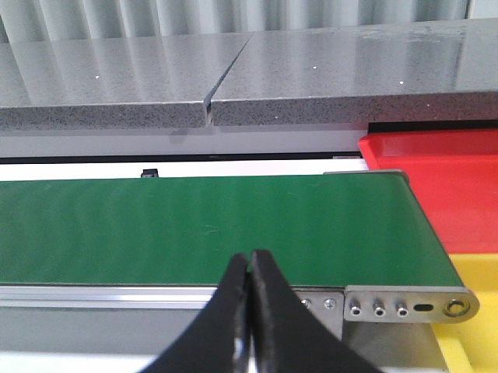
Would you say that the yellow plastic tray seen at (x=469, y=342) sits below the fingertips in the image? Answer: yes
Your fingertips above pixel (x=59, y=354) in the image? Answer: yes
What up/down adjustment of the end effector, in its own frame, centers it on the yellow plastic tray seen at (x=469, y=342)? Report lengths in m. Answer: down 0.143
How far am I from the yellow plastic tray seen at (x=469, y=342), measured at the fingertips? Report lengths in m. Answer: 0.250
